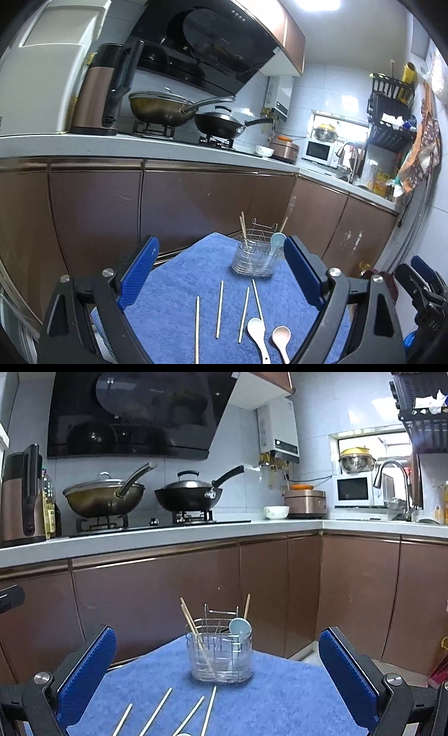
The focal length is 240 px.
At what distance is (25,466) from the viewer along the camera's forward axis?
423 millimetres

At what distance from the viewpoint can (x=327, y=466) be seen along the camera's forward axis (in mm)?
1650

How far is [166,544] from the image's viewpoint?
669mm

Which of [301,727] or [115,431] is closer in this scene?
[301,727]

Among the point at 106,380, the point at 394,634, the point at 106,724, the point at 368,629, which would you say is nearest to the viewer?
the point at 106,724

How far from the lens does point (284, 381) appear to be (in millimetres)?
1178

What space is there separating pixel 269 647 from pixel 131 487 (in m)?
0.889

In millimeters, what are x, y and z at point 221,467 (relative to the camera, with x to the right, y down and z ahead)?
(-13, -549, 1459)

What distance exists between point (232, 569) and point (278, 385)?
116.5cm

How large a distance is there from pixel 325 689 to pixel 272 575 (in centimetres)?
59.4

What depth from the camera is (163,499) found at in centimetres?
101.1

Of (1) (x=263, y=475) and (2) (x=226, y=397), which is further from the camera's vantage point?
(1) (x=263, y=475)

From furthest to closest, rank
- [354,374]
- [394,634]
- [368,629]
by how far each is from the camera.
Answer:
[354,374], [368,629], [394,634]

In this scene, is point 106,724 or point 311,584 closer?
point 106,724

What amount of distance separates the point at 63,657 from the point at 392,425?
2.128 metres

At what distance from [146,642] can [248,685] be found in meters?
0.344

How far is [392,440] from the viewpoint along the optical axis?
1251 millimetres

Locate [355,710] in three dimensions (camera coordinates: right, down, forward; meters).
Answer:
(0.054, 0.063, 0.070)

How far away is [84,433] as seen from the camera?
0.836m

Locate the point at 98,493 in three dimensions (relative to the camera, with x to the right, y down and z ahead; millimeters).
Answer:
(-420, -204, 704)

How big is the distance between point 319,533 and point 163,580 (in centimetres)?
88.2

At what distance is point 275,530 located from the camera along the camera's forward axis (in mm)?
957

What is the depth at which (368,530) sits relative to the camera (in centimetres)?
99.7
